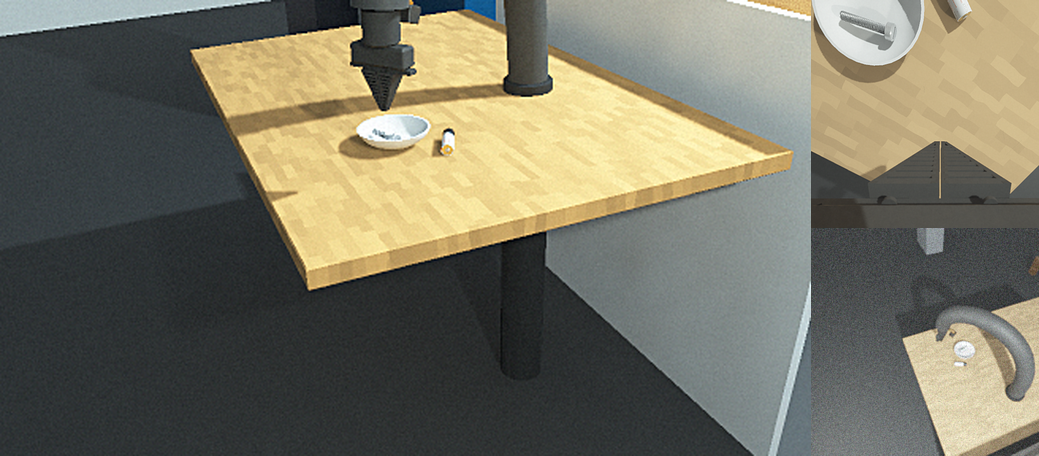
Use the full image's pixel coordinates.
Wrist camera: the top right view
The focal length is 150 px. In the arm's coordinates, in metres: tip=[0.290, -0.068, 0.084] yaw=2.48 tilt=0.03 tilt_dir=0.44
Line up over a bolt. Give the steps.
Bolt: at (871, 25)
Spot straight below the gripper: (941, 109)
Error right in the image ≈ -0.077 m
Error up in the image ≈ 0.100 m
Image right, in the arm's axes = (cos(yaw), sin(yaw)) = (cos(2.48), sin(2.48)) = (-0.789, 0.614)
Image up, in the arm's axes = (-sin(yaw), cos(yaw)) = (-0.614, -0.789)
Move = error right · image right + error up · image up = -0.077 · (-0.789, 0.614) + 0.100 · (-0.614, -0.789) = (-0.001, -0.126) m
Goal = tip + move = (0.290, -0.068) + (-0.001, -0.126) = (0.289, -0.194) m
Length of the move = √((-0.001)² + (-0.126)²) = 0.126 m
Lined up before the move (within 0.02 m)? 0.126 ≥ 0.02, so no
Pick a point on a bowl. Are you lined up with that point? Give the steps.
Bowl: at (866, 39)
Spot straight below the gripper: (941, 109)
Error right in the image ≈ -0.091 m
Error up in the image ≈ 0.088 m
Image right, in the arm's axes = (cos(yaw), sin(yaw)) = (cos(2.48), sin(2.48)) = (-0.789, 0.614)
Image up, in the arm's axes = (-sin(yaw), cos(yaw)) = (-0.614, -0.789)
Move = error right · image right + error up · image up = -0.091 · (-0.789, 0.614) + 0.088 · (-0.614, -0.789) = (0.018, -0.125) m
Goal = tip + move = (0.290, -0.068) + (0.018, -0.125) = (0.308, -0.193) m
Length of the move = √(0.018² + (-0.125)²) = 0.126 m
Lined up (within 0.02 m)? 0.126 ≥ 0.02, so no
